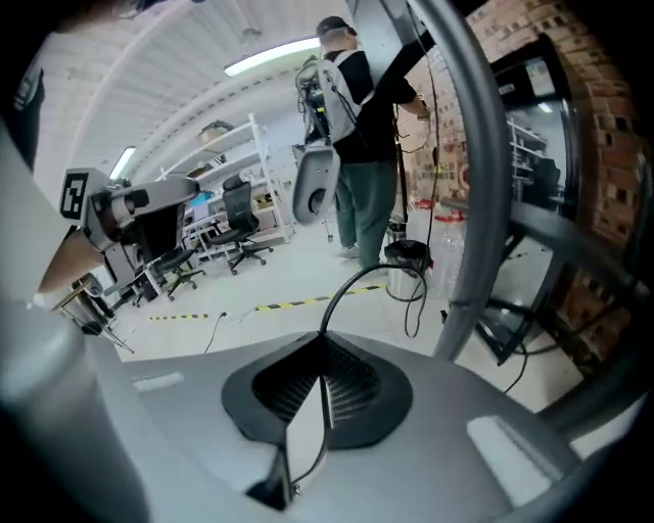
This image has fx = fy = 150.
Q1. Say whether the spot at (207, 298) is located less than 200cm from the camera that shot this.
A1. yes

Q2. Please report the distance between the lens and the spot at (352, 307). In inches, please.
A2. Roughly 33.1in.

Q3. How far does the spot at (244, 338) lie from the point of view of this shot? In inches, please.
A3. Roughly 30.3in from the viewpoint.

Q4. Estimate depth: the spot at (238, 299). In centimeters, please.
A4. Roughly 112.7cm.

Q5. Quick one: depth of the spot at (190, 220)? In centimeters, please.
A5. Roughly 212.6cm.

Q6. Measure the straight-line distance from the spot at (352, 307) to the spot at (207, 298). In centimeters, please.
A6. Around 131.6cm.

